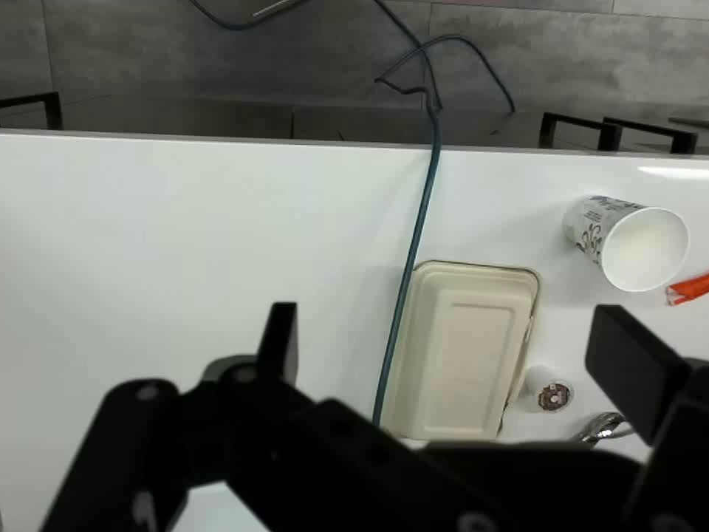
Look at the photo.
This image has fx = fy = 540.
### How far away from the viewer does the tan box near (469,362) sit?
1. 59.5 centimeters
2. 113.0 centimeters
1.

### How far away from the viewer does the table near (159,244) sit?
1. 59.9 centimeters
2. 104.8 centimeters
1.

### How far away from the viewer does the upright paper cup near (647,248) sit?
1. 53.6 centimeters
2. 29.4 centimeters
1.

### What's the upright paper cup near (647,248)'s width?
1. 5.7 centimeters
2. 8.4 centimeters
2.

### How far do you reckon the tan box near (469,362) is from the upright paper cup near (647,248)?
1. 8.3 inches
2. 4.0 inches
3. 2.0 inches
1.

